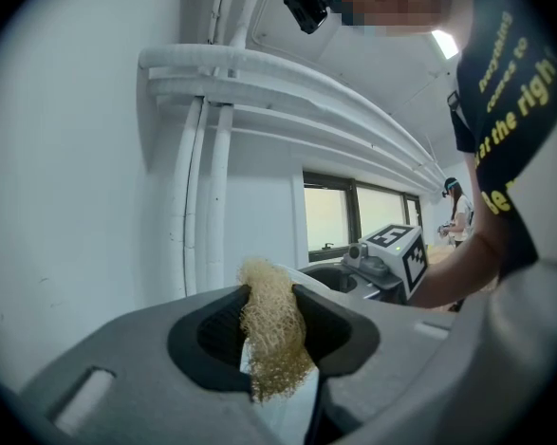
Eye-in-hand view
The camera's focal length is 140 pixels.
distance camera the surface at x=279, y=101 About 75.4 cm
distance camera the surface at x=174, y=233 About 57.5 cm
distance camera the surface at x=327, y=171 About 153.0 cm
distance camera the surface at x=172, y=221 About 57.9 cm
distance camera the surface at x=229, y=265 About 87.5 cm
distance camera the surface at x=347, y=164 About 140.8 cm
